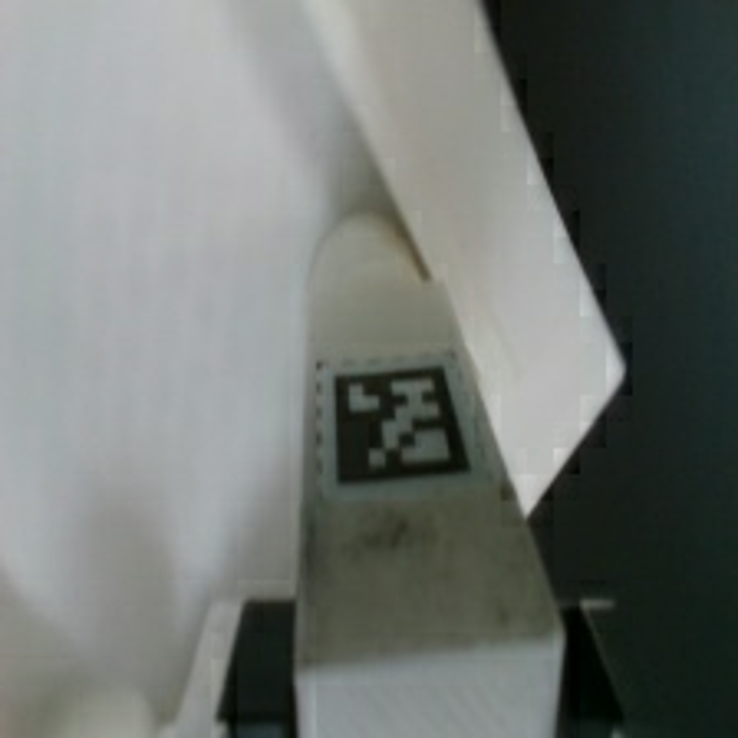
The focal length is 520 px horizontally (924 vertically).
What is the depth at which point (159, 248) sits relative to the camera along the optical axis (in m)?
0.140

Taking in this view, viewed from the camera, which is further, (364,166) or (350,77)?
(364,166)

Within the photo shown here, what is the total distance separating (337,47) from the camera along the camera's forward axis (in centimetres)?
11.0

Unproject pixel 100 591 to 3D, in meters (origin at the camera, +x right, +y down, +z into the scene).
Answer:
(-0.084, 0.039, 0.160)

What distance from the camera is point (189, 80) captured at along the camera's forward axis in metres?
0.131

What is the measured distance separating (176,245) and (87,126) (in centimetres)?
2.6

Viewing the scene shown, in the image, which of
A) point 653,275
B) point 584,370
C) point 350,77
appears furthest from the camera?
point 653,275

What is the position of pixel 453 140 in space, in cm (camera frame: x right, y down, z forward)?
(1.8, -2.8, 11.7)

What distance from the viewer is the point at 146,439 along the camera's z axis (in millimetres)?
151

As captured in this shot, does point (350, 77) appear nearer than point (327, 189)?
Yes

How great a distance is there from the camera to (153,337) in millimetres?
145

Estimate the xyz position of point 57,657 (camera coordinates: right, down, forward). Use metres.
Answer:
(-0.099, 0.052, 0.163)

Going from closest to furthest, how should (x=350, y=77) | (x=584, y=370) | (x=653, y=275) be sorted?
(x=350, y=77)
(x=584, y=370)
(x=653, y=275)

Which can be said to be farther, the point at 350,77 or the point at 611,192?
the point at 611,192

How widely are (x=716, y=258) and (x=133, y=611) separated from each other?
0.192 m

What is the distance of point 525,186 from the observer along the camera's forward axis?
0.399ft

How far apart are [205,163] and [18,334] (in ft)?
0.188

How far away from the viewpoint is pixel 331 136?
13.9cm

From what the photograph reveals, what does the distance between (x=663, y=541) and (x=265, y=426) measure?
0.141 m

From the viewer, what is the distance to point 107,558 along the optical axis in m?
0.158

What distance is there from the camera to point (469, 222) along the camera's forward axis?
0.400 feet

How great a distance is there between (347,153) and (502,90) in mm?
43

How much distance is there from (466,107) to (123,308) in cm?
9.5
